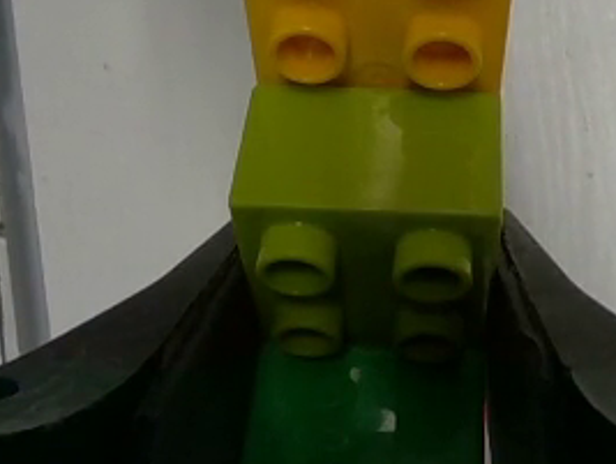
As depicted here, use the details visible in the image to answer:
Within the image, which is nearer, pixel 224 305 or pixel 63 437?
pixel 63 437

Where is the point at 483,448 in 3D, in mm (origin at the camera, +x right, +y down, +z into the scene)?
(25, 30, 127)

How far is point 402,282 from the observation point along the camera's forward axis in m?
0.108

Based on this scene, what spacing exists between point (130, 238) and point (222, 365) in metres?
0.229

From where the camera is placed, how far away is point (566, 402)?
0.076 m

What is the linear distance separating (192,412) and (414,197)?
3.3 cm

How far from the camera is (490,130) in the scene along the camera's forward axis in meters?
0.106

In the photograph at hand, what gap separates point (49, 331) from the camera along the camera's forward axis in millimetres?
341

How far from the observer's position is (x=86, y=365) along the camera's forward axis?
88mm

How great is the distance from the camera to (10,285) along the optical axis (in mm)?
348

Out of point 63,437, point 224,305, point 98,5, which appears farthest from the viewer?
point 98,5

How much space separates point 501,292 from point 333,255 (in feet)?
0.070

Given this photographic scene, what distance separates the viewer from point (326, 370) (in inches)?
5.06

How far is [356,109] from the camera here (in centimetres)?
10.8

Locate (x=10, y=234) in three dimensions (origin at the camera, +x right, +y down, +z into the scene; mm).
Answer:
(-108, 0, 347)

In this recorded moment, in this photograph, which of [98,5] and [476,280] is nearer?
[476,280]

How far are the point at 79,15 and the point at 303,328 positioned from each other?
0.245m

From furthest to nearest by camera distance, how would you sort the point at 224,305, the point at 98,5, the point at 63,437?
the point at 98,5
the point at 224,305
the point at 63,437

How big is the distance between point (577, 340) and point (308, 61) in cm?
4.4

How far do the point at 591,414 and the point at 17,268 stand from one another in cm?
30.5

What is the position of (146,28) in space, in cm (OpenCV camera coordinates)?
(-5.7, -7.2, 32.3)

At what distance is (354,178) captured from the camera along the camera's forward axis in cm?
10.4
